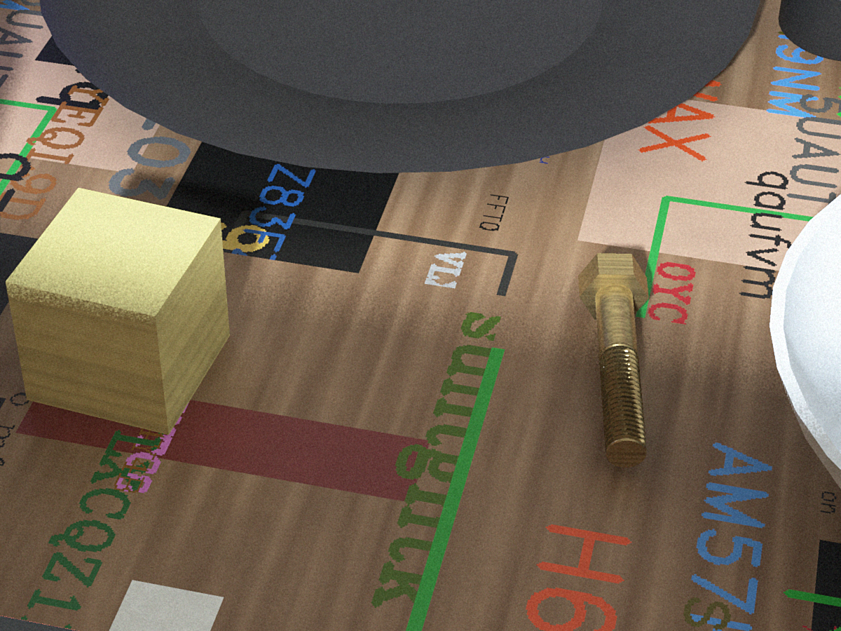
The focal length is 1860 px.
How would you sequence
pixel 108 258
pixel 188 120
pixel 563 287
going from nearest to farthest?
pixel 108 258, pixel 563 287, pixel 188 120

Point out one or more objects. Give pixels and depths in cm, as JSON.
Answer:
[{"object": "cube", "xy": [120, 309], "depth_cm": 43.1}]

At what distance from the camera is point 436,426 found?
0.46 metres

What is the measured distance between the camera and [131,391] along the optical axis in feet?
1.47

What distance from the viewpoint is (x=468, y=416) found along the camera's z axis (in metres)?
0.46

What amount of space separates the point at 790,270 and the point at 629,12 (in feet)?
0.57

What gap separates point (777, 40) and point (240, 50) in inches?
6.68

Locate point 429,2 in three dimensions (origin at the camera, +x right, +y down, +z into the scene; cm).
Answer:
(0.3, -10.1, 59.7)

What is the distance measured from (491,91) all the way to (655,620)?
0.664ft

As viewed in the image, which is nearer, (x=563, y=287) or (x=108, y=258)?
(x=108, y=258)

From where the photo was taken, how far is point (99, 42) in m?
0.56

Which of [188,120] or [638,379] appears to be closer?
[638,379]

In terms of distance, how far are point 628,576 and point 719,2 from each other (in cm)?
22.9

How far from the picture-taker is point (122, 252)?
446 mm

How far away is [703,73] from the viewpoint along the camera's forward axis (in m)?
0.55

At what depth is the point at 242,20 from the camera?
58.8 cm

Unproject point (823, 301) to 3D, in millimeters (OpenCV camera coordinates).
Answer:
(97, -3, 450)

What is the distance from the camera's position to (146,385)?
445 millimetres
